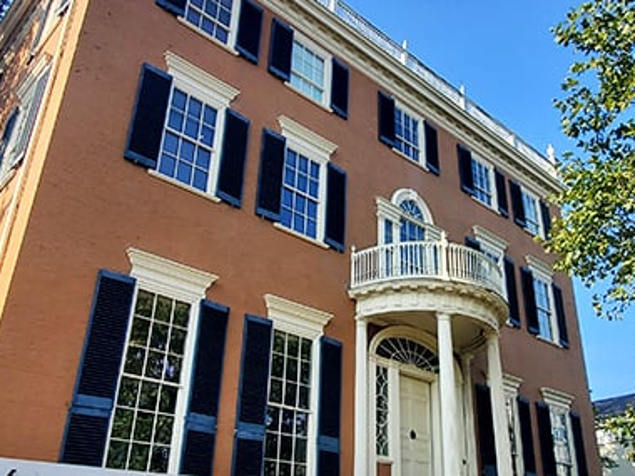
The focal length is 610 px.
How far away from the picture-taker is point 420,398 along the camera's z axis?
11888 mm

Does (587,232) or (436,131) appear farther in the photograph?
(436,131)

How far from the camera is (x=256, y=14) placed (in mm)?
12654

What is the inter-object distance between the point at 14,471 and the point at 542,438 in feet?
39.4

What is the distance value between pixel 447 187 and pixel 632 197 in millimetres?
6237

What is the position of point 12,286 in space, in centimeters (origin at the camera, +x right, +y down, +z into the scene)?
(-377, 63, 817)

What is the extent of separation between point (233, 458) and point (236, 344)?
1.70 metres

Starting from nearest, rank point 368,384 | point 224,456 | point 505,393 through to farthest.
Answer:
point 224,456, point 368,384, point 505,393

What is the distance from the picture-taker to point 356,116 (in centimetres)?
1371

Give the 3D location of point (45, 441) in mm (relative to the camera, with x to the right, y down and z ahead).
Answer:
(-3241, 2482, 7734)

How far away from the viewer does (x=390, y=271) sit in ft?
37.6

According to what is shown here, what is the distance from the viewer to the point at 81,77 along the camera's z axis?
32.0 feet

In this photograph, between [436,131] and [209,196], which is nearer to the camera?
[209,196]

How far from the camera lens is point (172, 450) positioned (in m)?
8.48

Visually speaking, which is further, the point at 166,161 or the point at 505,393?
the point at 505,393

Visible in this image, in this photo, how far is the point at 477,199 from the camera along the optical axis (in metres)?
15.9

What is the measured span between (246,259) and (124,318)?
2.29 metres

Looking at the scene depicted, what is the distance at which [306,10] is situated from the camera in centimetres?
1338

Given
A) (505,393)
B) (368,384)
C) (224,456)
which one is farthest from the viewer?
(505,393)

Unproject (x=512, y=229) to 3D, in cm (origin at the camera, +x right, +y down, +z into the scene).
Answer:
(552, -24, 1663)

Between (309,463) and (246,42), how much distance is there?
25.9 feet

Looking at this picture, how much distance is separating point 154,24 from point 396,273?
19.8 feet

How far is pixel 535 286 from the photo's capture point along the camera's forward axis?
16582 mm
